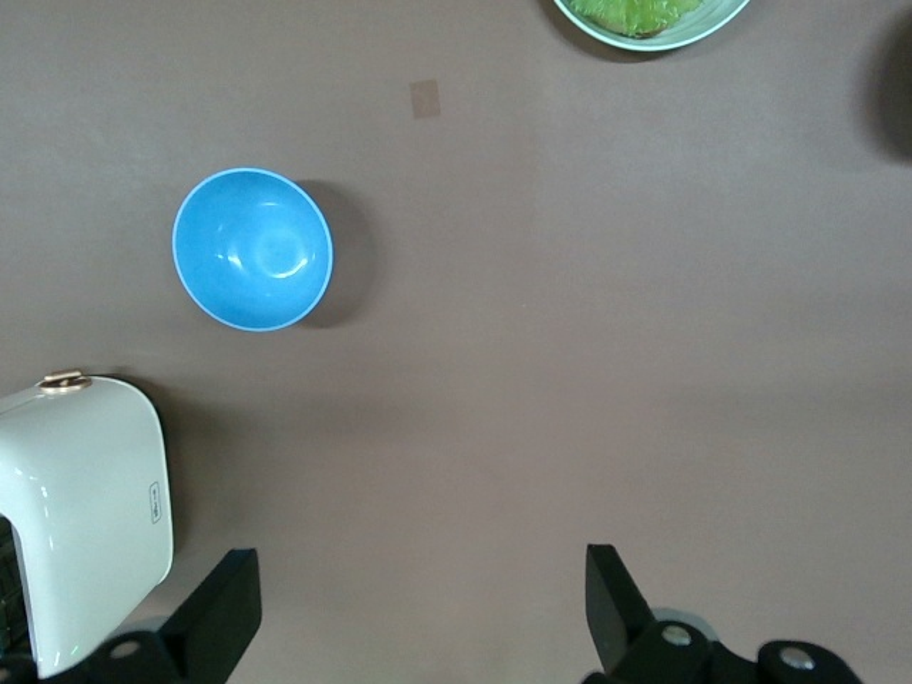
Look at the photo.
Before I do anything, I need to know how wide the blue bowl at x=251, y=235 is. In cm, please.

It measures about 13.0 cm.

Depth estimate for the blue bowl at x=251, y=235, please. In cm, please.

That's 49.7 cm.

